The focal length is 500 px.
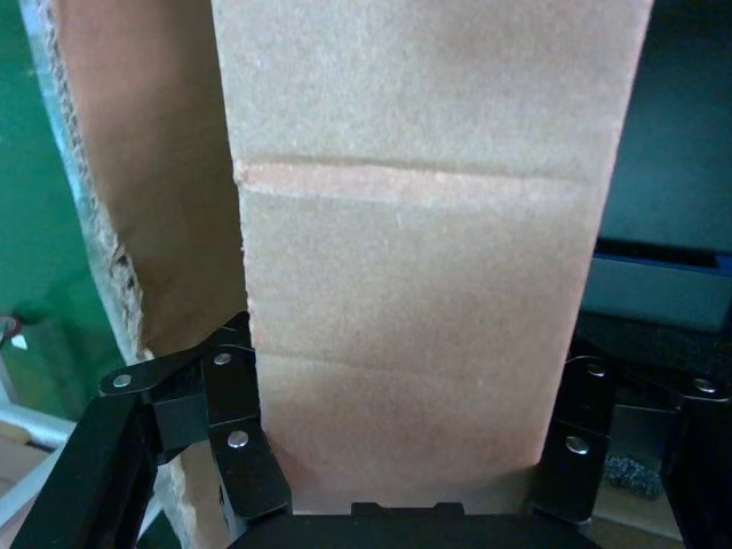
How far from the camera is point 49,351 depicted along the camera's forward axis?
1310mm

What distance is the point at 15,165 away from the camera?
3.437 feet

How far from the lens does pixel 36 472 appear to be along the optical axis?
855 mm

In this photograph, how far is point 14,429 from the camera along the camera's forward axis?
93.2 centimetres

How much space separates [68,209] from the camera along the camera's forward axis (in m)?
1.065

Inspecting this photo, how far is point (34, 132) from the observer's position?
0.996m

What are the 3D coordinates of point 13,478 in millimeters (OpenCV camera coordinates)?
(-651, 377, 872)

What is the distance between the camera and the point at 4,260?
1.190 metres

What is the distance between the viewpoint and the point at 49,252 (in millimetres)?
1137

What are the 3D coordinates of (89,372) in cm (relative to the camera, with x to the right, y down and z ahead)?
(-75.0, 26.6, 130.2)

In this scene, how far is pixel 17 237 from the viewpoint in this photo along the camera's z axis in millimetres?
1143
